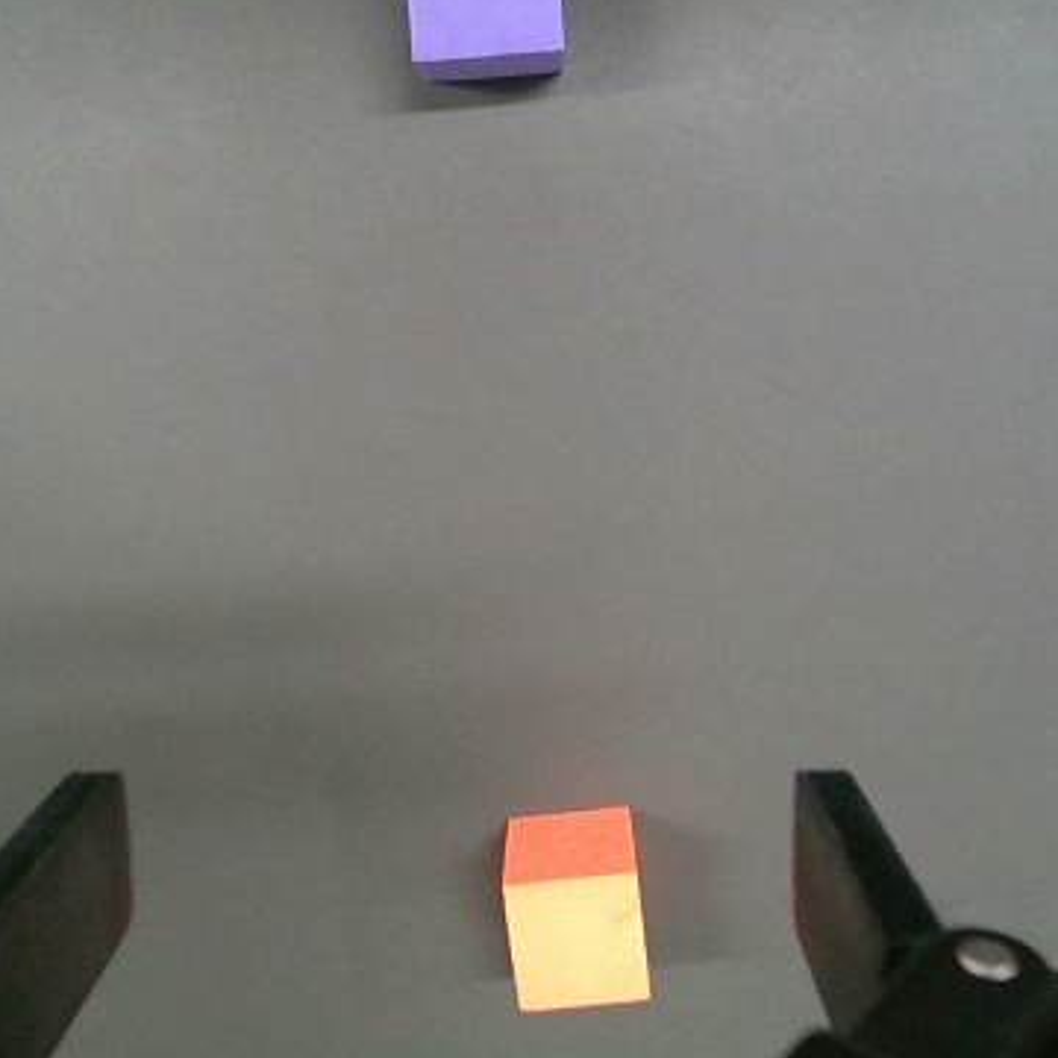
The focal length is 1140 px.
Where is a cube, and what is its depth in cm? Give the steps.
Location: (574, 897)
Opposite edges: (506, 917), (640, 903)
Size in the image = √((640 − 506)² + (917 − 903)²) = 135 px
Real size ≈ 6.0 cm
Depth = focal length × real size ÷ size in the image = 1140 × 6.0 ÷ 135 = 50.7 cm
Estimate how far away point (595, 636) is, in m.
0.55
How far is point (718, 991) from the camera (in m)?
0.57
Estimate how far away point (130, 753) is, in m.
0.57
